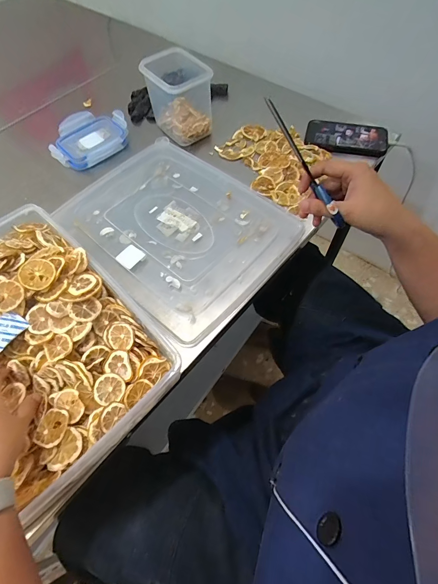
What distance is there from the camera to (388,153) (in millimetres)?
588

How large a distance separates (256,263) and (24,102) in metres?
1.905

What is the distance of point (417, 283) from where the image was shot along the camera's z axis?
0.405 metres

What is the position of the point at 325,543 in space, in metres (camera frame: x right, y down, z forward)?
(0.073, 0.173, 0.212)

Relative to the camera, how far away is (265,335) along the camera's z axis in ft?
3.714

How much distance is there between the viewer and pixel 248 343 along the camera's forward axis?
1.149 metres

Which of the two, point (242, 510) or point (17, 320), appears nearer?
point (17, 320)

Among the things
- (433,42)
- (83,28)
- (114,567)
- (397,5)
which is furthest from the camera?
(83,28)

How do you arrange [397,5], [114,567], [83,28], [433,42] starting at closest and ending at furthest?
[114,567] → [397,5] → [433,42] → [83,28]

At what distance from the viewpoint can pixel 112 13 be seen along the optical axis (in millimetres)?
1596

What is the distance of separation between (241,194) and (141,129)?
29.5 cm

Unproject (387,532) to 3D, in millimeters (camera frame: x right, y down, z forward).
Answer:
(105, 150, 193)

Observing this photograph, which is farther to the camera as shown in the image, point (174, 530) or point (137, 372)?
point (174, 530)

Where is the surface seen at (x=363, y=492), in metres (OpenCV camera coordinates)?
(0.103, 0.143, 0.220)

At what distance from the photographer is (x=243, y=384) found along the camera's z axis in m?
1.059

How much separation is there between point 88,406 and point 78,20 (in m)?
1.483

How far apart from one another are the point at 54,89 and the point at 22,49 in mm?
206

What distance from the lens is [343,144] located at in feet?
1.925

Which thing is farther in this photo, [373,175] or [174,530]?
[174,530]

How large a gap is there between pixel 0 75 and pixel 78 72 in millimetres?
429

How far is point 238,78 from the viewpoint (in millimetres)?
739

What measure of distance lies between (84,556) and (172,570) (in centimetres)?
12.5

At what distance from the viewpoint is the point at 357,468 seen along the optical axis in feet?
0.772
